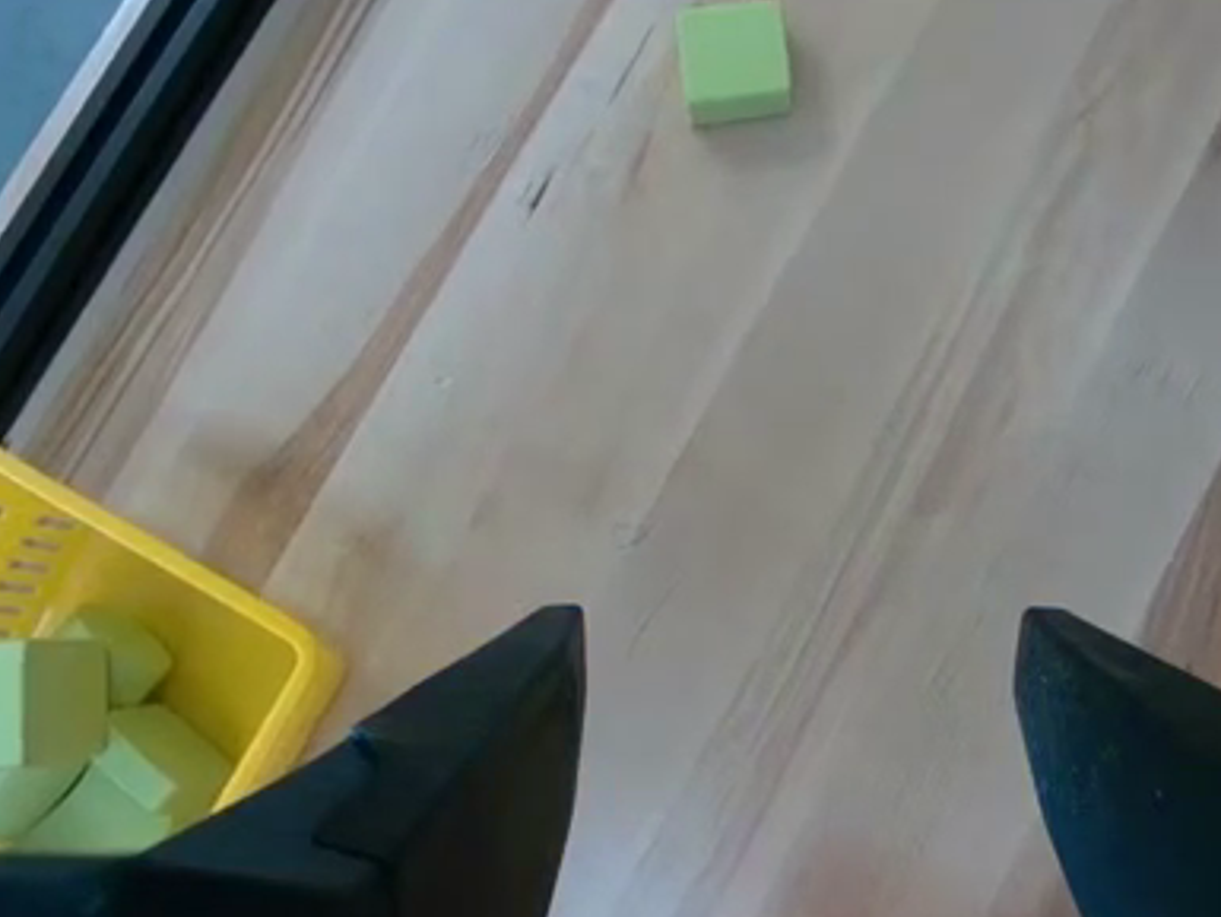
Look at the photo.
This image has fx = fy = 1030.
Give your best guess for how wide the green cube near (x=731, y=65) is.
1.2in
What is the true 3D distance from the green cube near (x=731, y=65) to the yellow bin near (x=179, y=617)?
8.9in
Depth of the yellow bin near (x=179, y=617) from the viewer?
11.7in
